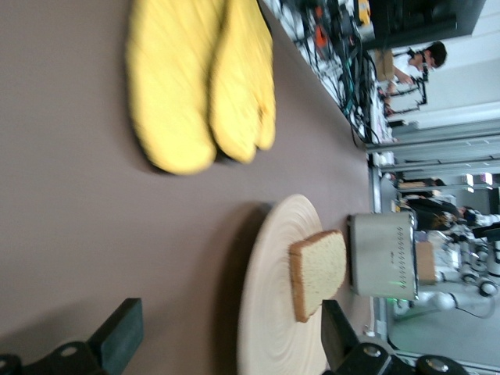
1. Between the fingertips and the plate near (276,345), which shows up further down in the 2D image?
The plate near (276,345).
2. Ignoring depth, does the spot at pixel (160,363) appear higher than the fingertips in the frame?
No.
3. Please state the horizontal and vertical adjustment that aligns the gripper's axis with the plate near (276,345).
4.1 cm right, 14.8 cm down.
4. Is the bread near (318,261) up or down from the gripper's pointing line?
Down.
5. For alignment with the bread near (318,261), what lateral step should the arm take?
10.9 cm right.
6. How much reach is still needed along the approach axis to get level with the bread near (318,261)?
28.8 cm.
